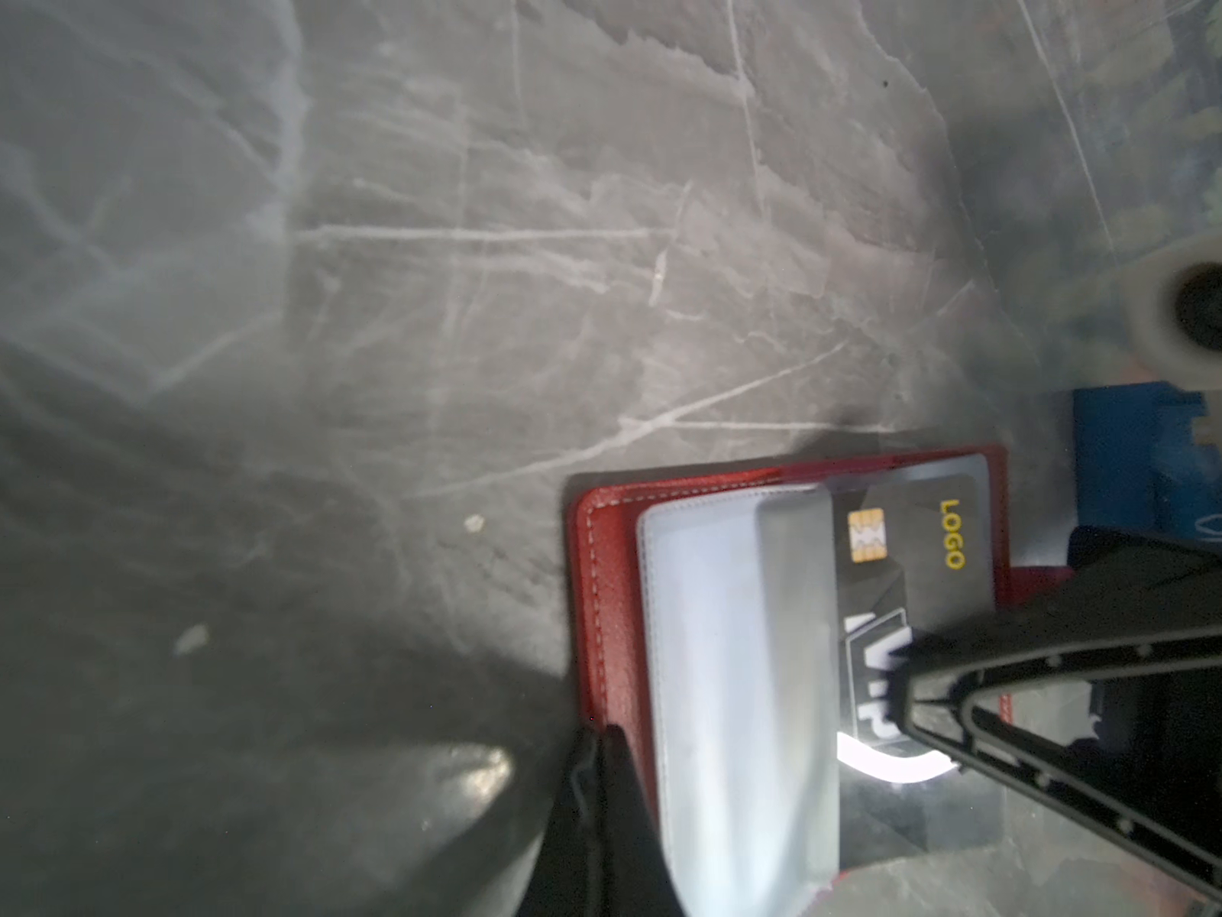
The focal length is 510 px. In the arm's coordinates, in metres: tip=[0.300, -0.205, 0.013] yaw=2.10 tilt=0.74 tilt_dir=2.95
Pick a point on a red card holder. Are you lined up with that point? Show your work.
Red card holder: at (609, 507)
Where the gripper would land if lowered vertically: (605, 740)
Gap right in the image ≈ -0.001 m
Gap up in the image ≈ 0.042 m
Image right, in the arm's axes = (cos(yaw), sin(yaw)) = (cos(2.10), sin(2.10)) = (-0.505, 0.863)
Image up, in the arm's axes = (-sin(yaw), cos(yaw)) = (-0.863, -0.505)
Move = gap right * image right + gap up * image up = -0.001 * (-0.505, 0.863) + 0.042 * (-0.863, -0.505) = (-0.036, -0.022) m
New position = tip + move = (0.300, -0.205) + (-0.036, -0.022) = (0.264, -0.227) m
Distance to move = sqrt((-0.036)^2 + (-0.022)^2) = 0.042 m
Lined up (within 0.02 m)? 0.042 >= 0.02, so no
